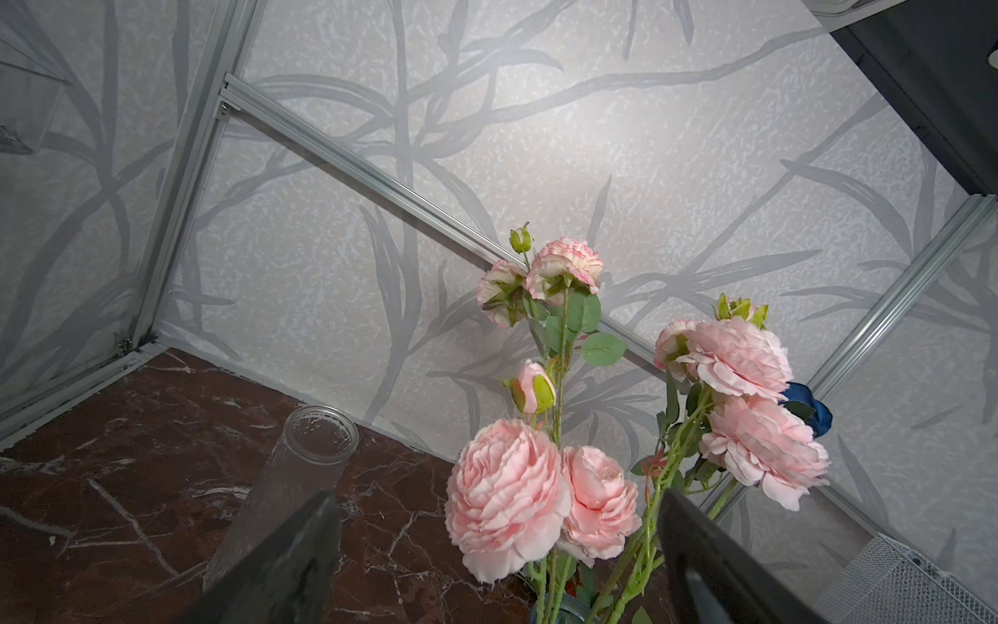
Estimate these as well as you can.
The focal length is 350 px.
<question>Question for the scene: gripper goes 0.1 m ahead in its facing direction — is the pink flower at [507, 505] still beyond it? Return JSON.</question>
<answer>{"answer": false}</answer>
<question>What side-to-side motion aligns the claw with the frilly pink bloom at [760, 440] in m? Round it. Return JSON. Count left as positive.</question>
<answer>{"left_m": -0.18}</answer>
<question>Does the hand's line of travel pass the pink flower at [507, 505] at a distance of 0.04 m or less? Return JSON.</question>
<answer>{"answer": false}</answer>
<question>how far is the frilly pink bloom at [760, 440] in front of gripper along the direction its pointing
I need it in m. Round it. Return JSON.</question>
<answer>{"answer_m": 0.11}</answer>
